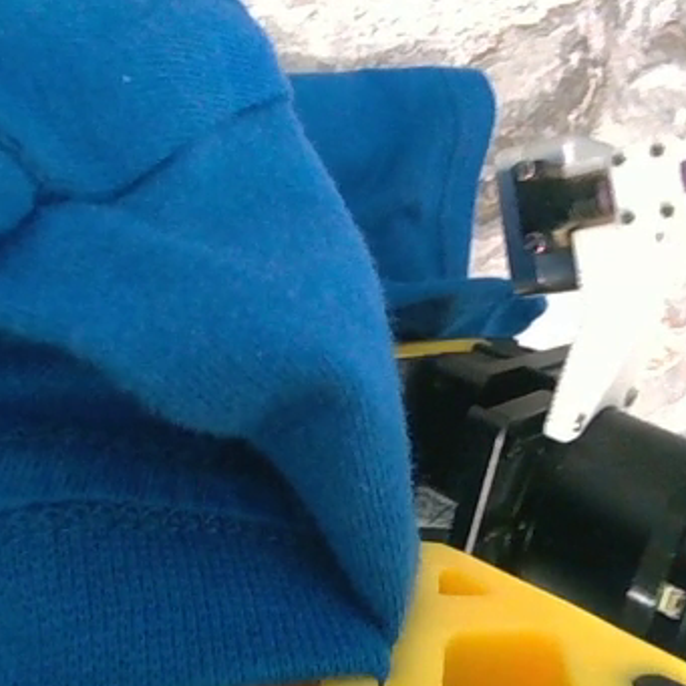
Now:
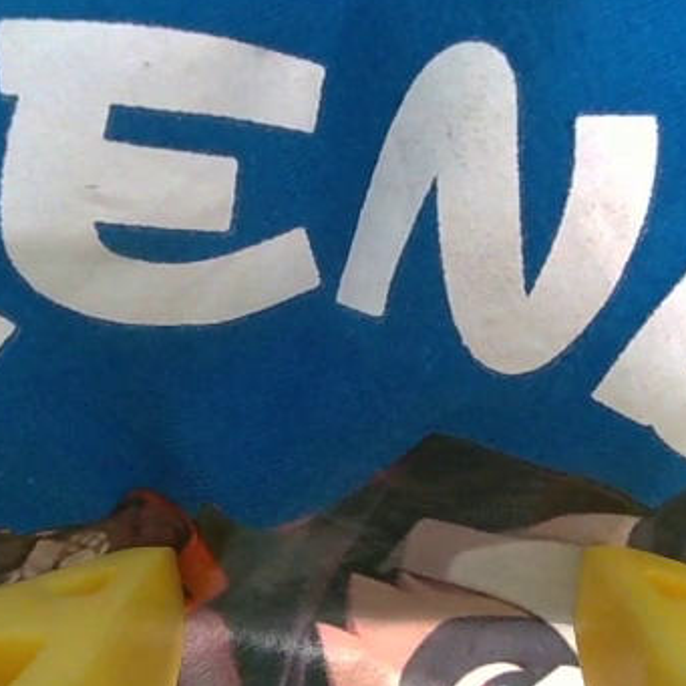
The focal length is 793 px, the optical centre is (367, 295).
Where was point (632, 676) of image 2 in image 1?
on the gripper
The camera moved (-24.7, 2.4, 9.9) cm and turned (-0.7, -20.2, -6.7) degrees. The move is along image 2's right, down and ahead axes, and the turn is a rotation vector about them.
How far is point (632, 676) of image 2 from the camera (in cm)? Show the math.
Match in image 1: it moves with the camera, so can't triangulate
Estimated depth ~ 7.5 cm
